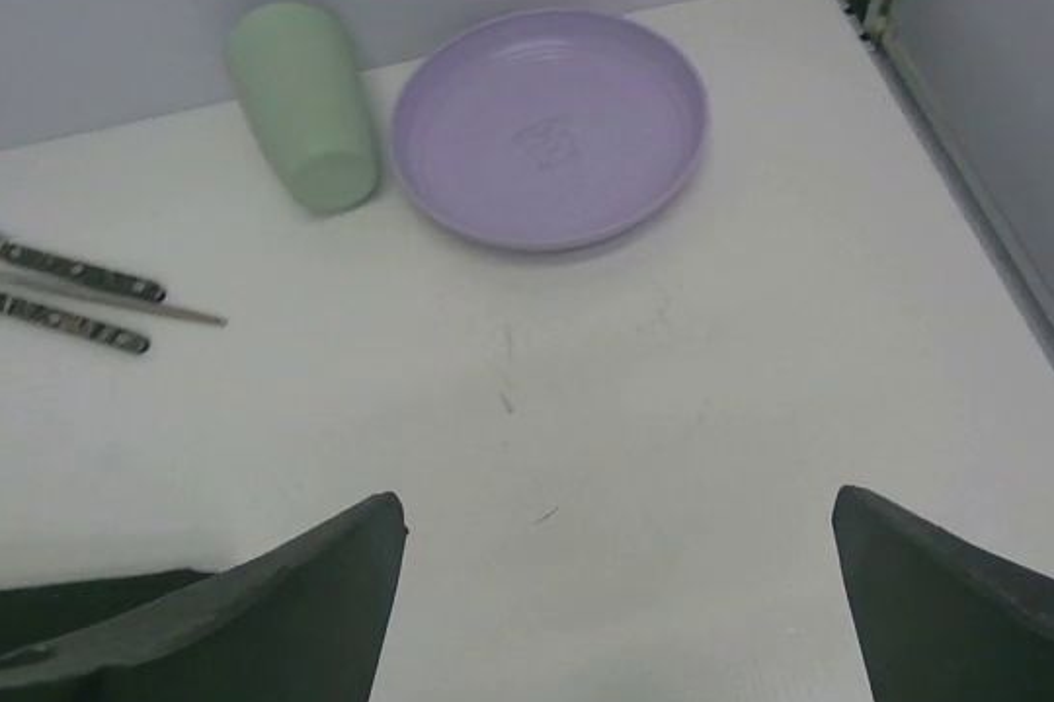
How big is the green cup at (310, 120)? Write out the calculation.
Actual size ≈ 12.6 cm
Edge pixels: (272, 4), (341, 210)
Apparent size = √((341 − 272)² + (210 − 4)²) = 217 px
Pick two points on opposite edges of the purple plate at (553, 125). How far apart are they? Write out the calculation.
Actual size ≈ 20.0 cm
Edge pixels: (393, 144), (708, 116)
Apparent size = √((708 − 393)² + (144 − 116)²) = 316 px
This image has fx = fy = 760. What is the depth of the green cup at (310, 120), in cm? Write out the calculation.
Depth = focal length × actual size ÷ apparent size = 760 × 12.6 ÷ 217 = 44.1 cm
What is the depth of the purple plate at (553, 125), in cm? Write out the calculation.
Depth = focal length × actual size ÷ apparent size = 760 × 20.0 ÷ 316 = 48.1 cm
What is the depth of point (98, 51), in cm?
47.7
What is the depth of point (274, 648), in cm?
9.6
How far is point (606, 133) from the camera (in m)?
0.49
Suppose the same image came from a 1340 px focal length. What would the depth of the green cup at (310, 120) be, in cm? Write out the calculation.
Depth = focal length × actual size ÷ apparent size = 1340 × 12.6 ÷ 217 = 77.8 cm
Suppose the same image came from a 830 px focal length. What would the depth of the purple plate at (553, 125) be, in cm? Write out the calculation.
Depth = focal length × actual size ÷ apparent size = 830 × 20.0 ÷ 316 = 52.5 cm
